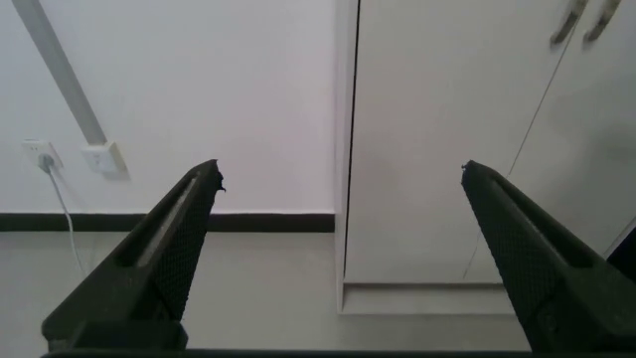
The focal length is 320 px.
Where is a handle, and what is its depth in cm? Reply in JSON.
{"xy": [590, 38], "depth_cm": 32.2}
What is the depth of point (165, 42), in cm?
55.7
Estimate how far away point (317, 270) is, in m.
0.75
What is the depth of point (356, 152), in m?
0.41
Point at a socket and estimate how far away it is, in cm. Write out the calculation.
Pixel: (36, 147)
Edge pixels: (24, 151), (57, 154)
Apparent size = sqrt((57 - 24)^2 + (154 - 151)^2) = 33 px
Actual size ≈ 6.8 cm
Distance from the camera = focal length * actual size / apparent size = 320 * 6.8 / 33 = 65.9 cm
